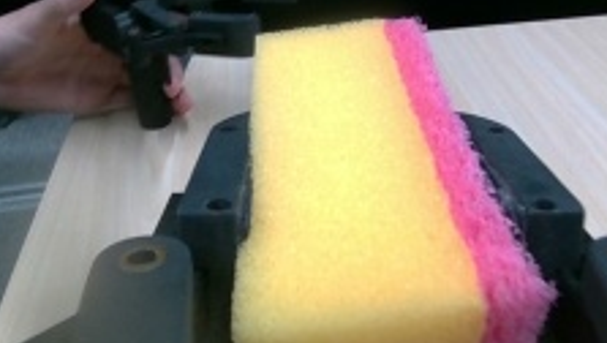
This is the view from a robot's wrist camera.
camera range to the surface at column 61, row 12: 34 cm
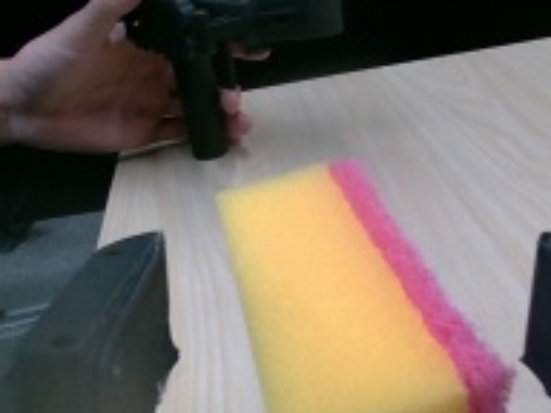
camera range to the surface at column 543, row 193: 31 cm
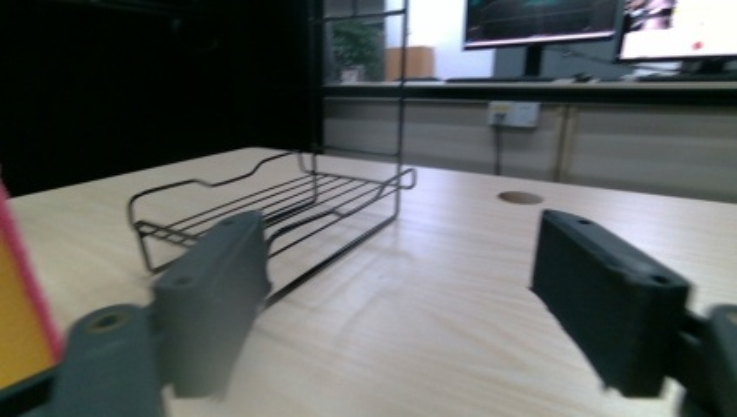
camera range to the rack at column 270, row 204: 42 cm
